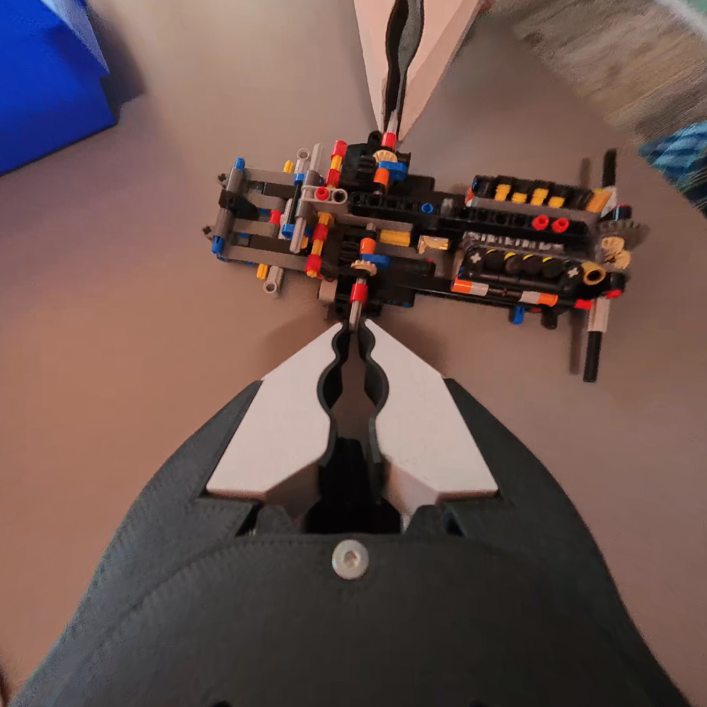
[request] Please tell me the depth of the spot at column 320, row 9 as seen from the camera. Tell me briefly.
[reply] Looking through the camera, the spot at column 320, row 9 is about 204 mm away.
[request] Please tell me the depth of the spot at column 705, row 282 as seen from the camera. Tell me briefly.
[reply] Looking through the camera, the spot at column 705, row 282 is about 151 mm away.
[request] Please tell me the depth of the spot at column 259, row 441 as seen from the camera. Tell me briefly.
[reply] Looking through the camera, the spot at column 259, row 441 is about 74 mm away.
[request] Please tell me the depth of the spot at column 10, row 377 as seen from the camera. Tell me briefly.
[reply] Looking through the camera, the spot at column 10, row 377 is about 167 mm away.
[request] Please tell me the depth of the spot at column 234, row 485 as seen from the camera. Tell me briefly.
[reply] Looking through the camera, the spot at column 234, row 485 is about 64 mm away.
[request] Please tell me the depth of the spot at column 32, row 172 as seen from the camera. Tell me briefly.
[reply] Looking through the camera, the spot at column 32, row 172 is about 193 mm away.
